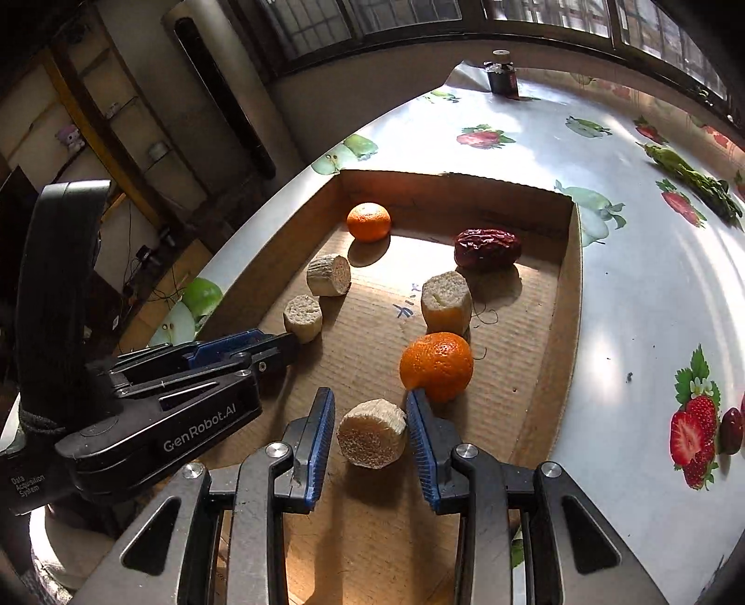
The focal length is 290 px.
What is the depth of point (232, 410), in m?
0.09
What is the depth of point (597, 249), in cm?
15.7
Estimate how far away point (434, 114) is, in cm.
35.1
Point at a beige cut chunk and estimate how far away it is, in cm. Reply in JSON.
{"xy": [371, 433], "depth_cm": 10.7}
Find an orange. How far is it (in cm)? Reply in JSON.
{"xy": [436, 364], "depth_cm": 12.2}
